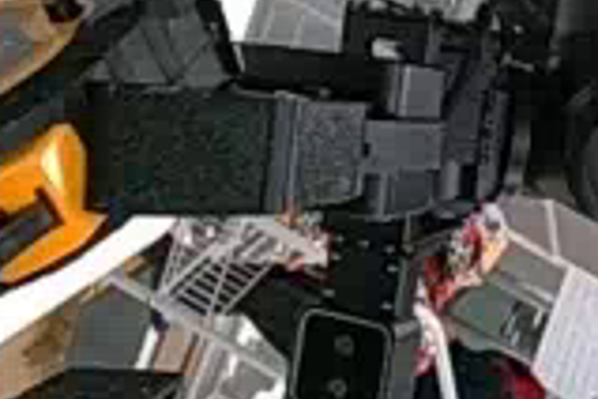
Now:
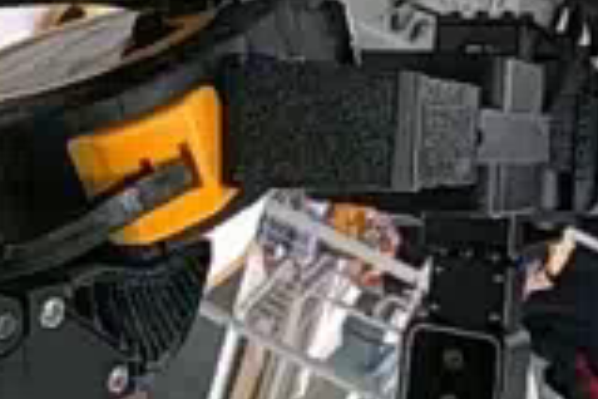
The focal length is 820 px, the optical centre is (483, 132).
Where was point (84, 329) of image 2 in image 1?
moved
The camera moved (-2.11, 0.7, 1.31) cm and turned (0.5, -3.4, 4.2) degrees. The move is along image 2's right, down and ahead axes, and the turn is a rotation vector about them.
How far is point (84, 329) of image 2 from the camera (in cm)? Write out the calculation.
Same point in image 1: it moved, so can't triangulate
Estimated depth ~ 13.9 cm
